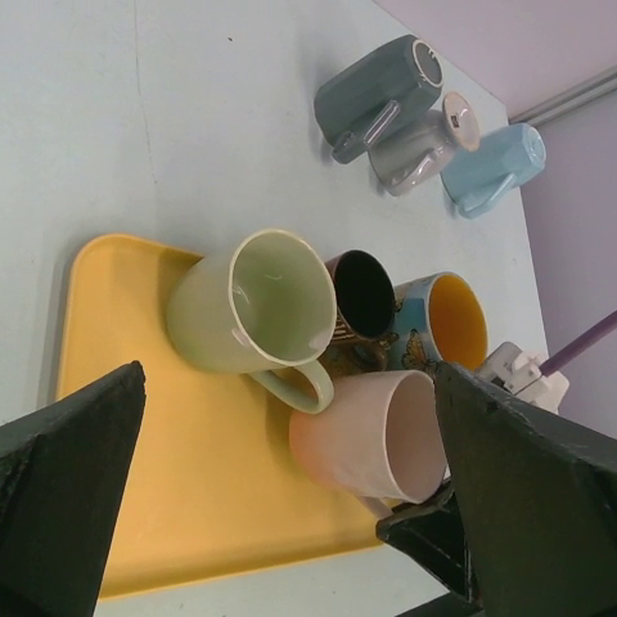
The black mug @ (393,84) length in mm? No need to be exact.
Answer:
125 millimeters
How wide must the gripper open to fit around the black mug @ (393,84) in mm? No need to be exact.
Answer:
71 millimeters
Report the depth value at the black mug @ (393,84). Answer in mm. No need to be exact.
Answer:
456 millimeters
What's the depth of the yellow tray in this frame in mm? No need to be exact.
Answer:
348 millimeters
